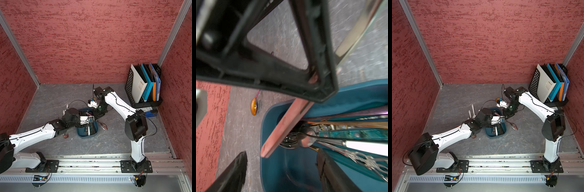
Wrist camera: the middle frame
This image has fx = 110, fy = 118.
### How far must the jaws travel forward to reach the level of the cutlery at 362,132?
56 mm

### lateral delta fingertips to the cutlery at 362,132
118 mm right

